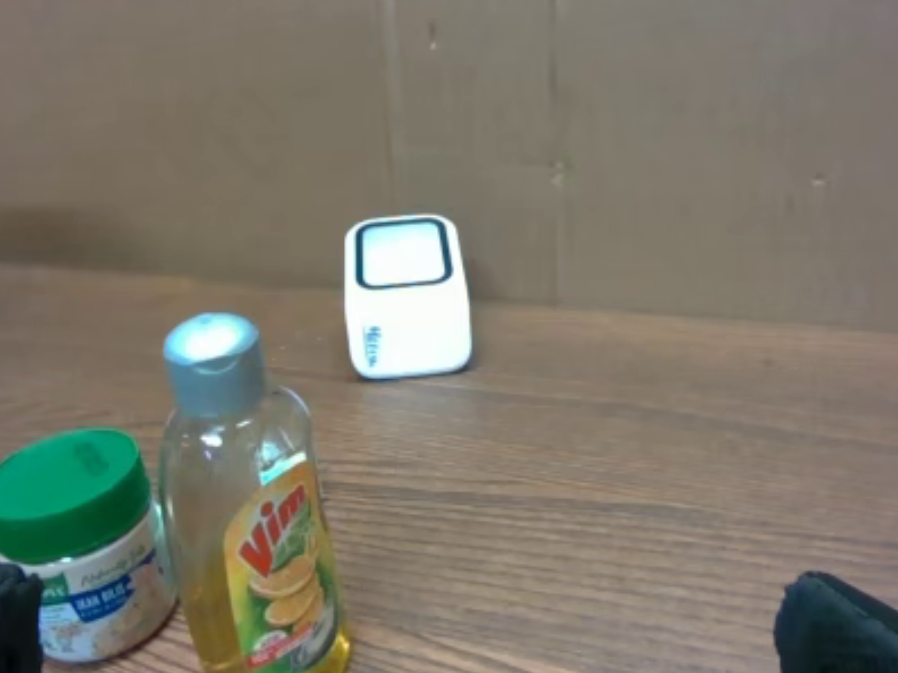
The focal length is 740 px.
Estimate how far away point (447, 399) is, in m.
0.51
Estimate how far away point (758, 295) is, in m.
0.58
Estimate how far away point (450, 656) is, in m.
0.32
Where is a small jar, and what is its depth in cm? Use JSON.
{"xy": [69, 510], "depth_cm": 29.2}
